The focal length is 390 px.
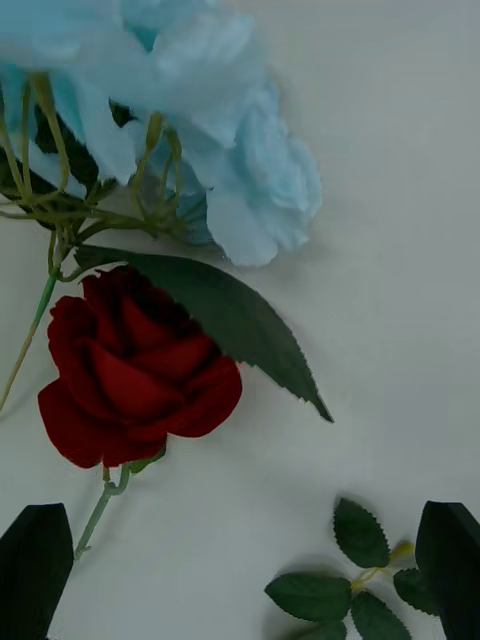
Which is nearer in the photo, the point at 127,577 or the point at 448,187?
the point at 448,187

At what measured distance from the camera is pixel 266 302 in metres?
0.187

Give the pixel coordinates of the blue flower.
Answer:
(201, 121)

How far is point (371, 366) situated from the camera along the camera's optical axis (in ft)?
0.615

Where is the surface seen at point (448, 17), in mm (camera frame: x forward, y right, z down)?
(137, 75, -107)

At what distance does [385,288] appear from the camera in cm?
17.4

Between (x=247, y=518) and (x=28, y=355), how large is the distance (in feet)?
0.546

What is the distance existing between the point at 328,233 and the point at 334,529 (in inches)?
6.52

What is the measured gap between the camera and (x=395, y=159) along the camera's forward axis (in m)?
0.156

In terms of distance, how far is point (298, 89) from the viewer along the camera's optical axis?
6.13 inches

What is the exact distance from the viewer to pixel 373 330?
0.181m

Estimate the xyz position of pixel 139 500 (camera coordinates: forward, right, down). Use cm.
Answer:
(25.7, -6.3, 11.8)

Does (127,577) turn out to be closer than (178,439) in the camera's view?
No

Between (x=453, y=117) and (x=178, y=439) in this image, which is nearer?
(x=453, y=117)

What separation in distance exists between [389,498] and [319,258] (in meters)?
0.136

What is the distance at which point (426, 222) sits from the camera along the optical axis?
0.161 meters

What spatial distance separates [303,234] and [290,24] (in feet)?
0.261

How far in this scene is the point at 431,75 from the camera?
5.66 inches
